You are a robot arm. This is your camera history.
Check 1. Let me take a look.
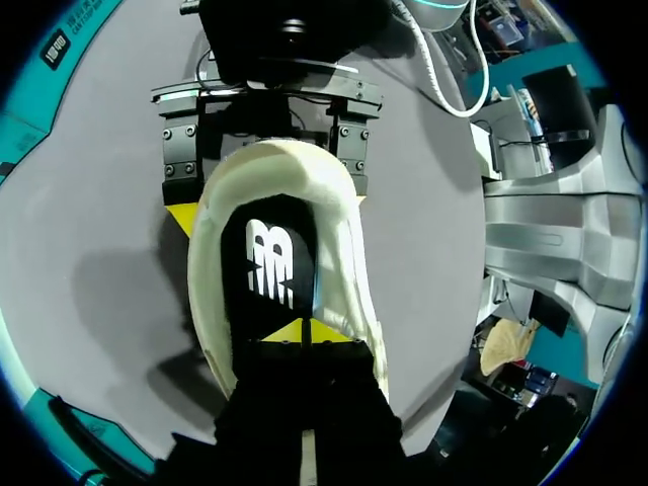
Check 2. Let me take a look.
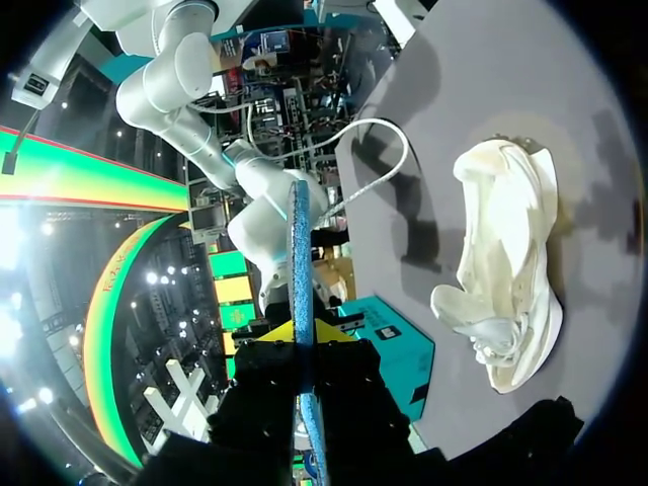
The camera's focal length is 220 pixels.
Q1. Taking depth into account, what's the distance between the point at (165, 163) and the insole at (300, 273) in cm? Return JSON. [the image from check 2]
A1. {"value_cm": 721.7}

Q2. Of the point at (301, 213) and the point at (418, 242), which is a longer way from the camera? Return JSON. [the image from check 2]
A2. {"value": "point at (418, 242)"}

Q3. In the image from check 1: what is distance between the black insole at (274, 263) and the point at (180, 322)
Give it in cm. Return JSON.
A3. {"value_cm": 10.8}

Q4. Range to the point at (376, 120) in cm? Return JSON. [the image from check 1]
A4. {"value_cm": 19.1}

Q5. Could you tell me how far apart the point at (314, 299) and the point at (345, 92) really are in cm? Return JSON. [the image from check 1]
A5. {"value_cm": 12.6}

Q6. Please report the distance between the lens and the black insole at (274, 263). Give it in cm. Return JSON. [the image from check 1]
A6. {"value_cm": 13.1}

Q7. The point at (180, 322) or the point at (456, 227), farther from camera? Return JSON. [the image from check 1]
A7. {"value": "point at (456, 227)"}

